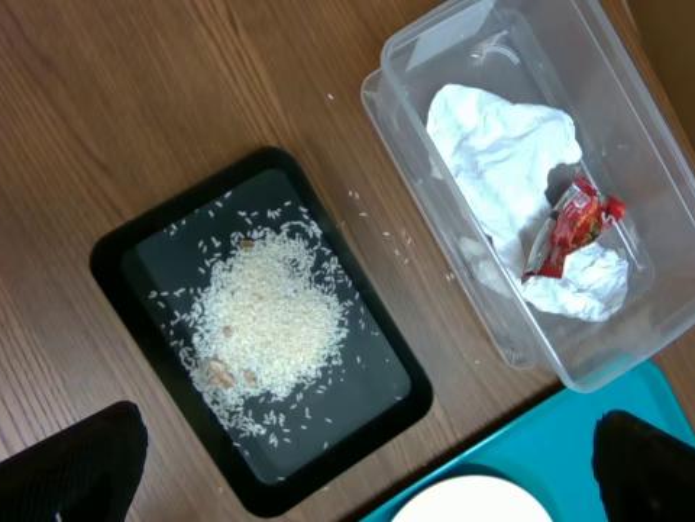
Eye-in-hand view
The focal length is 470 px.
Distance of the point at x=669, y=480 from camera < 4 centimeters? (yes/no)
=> No.
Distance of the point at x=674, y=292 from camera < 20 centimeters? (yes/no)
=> No.
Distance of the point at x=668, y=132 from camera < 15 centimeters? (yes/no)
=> No.
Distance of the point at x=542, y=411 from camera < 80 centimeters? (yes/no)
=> Yes.
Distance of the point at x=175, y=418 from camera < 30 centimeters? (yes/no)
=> No.
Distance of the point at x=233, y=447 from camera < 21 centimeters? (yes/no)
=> No.
